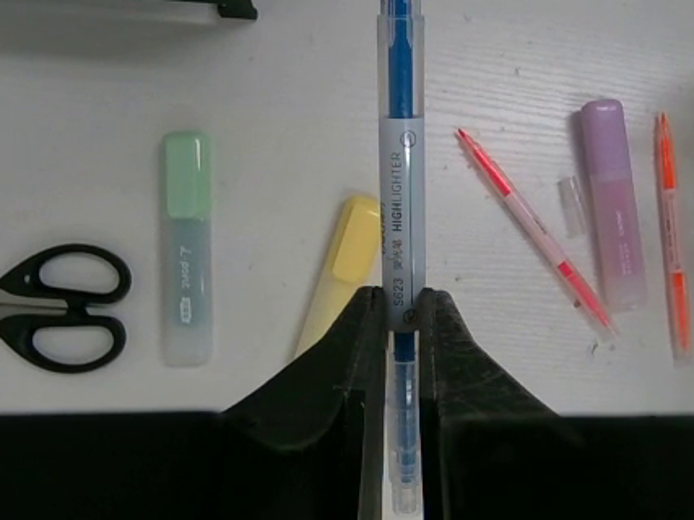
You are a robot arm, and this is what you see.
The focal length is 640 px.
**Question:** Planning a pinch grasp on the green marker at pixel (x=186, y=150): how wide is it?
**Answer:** 0.9in wide.

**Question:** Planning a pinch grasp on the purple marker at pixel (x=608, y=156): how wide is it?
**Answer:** 0.9in wide.

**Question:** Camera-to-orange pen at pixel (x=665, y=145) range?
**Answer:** About 14.5in from the camera.

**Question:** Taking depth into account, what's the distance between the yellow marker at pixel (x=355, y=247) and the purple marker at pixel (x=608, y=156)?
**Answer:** 5.8in or so.

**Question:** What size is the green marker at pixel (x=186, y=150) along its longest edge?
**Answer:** Roughly 4.7in at its longest.

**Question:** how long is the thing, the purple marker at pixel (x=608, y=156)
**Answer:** Estimated 4.7in.

